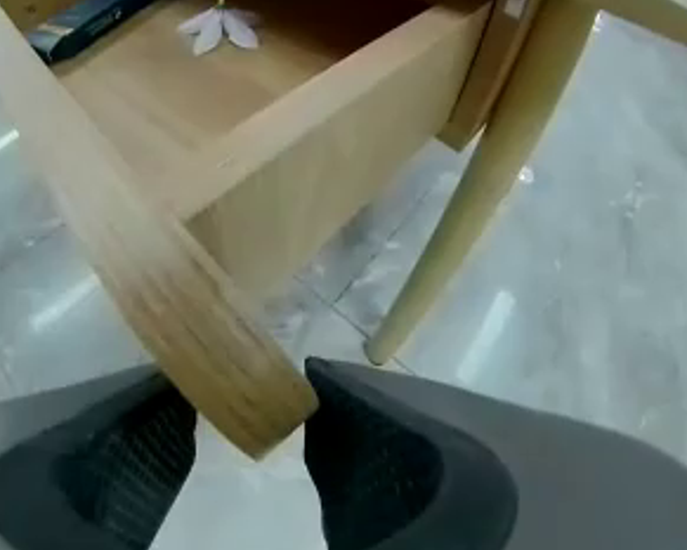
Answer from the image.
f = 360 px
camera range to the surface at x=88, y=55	0.19 metres
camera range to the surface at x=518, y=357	0.53 metres
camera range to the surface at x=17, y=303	0.40 metres
